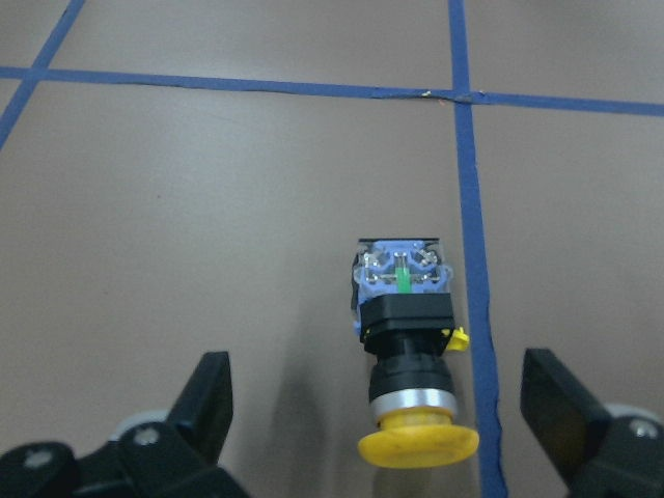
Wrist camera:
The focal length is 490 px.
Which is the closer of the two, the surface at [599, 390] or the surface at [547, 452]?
surface at [547, 452]
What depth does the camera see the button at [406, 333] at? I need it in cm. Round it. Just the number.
17
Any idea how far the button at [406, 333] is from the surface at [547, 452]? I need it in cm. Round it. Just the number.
6
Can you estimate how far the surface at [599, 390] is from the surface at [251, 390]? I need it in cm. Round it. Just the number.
13
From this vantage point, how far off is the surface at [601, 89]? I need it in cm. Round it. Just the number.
27
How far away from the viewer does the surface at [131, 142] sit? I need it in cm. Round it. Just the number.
25
